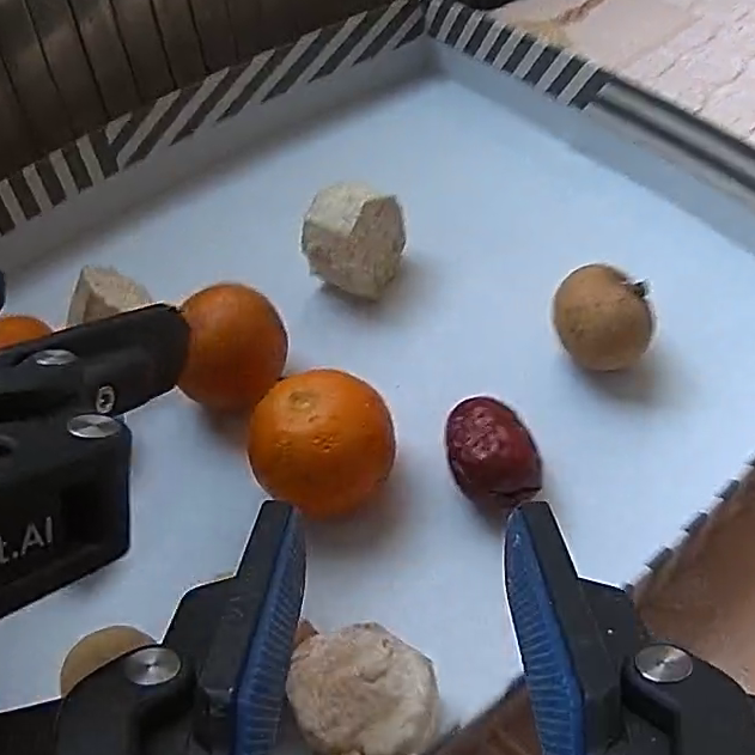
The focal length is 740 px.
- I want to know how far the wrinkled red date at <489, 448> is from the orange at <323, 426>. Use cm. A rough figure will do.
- 4 cm
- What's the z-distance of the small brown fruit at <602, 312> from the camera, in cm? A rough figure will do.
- 17 cm
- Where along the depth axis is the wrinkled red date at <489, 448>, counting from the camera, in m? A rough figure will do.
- 0.16 m
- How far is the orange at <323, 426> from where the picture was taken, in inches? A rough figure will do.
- 6 in
